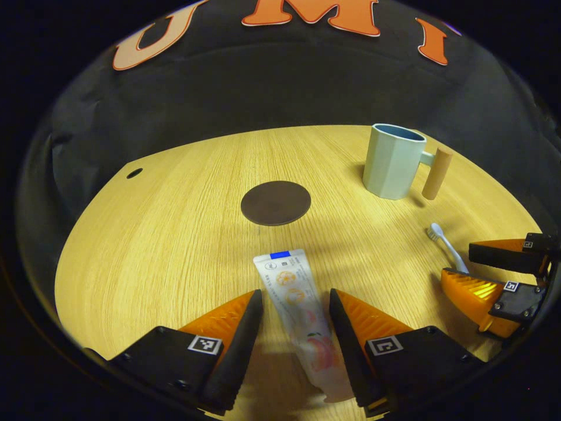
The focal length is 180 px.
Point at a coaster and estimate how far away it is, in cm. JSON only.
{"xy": [275, 202], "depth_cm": 22.7}
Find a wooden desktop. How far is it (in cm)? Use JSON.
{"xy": [167, 233], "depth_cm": 19.5}
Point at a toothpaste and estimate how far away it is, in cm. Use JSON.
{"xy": [298, 307], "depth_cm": 12.5}
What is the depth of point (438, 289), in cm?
12.6
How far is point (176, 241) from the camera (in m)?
0.185
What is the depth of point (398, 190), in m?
0.209
